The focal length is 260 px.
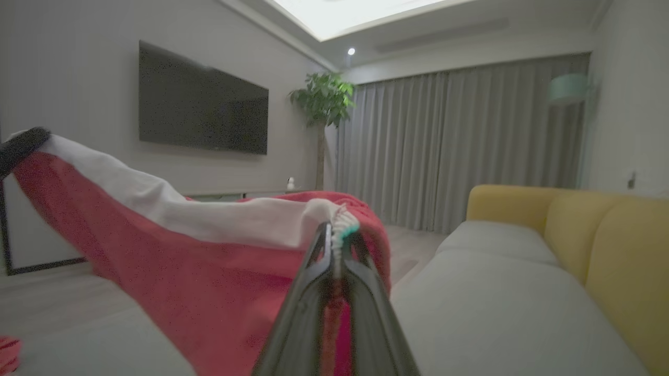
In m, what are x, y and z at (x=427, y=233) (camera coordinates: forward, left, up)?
(3.274, -1.180, -0.311)

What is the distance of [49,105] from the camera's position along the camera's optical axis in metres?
1.48

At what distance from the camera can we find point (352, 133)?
13.066ft

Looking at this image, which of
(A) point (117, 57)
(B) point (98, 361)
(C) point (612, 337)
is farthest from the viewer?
(A) point (117, 57)

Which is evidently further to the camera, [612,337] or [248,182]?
[248,182]

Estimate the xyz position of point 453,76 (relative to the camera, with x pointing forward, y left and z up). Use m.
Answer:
(3.162, -1.471, 1.646)

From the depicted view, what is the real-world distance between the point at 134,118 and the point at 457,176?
3.33m

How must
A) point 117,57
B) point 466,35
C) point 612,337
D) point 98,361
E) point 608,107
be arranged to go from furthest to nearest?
1. point 466,35
2. point 608,107
3. point 117,57
4. point 612,337
5. point 98,361

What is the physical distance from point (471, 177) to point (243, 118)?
2.70 metres

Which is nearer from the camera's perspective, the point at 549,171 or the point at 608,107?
the point at 608,107

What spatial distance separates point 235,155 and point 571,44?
11.818ft

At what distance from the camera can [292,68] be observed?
311.0 cm

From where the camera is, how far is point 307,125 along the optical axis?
3.45 metres

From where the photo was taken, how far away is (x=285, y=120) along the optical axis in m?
3.12

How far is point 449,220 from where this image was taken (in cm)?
330.9

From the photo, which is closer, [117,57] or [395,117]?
[117,57]

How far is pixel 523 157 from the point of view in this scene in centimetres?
285.3

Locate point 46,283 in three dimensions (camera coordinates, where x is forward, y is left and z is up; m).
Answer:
(1.387, 1.651, -0.428)

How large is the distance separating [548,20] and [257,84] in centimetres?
301.3

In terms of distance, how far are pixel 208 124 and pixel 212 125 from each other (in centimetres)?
4.8

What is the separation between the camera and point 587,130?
2395 millimetres

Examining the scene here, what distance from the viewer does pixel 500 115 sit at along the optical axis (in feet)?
9.61

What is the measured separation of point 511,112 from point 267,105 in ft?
8.98
